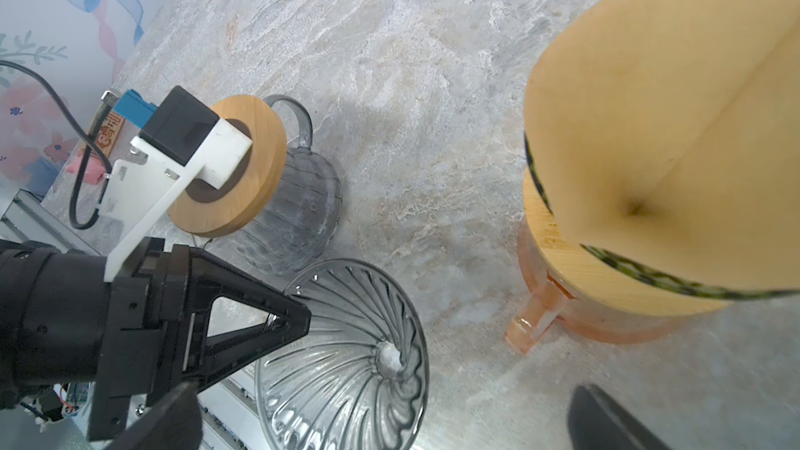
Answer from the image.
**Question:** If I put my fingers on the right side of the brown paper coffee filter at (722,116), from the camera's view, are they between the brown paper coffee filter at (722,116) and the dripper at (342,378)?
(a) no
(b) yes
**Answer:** a

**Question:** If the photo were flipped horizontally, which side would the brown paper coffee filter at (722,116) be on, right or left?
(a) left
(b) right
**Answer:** a

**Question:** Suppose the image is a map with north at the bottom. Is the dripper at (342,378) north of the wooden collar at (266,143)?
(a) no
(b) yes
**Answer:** b

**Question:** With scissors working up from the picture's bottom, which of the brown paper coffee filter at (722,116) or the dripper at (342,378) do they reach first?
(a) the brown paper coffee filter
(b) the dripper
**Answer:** b

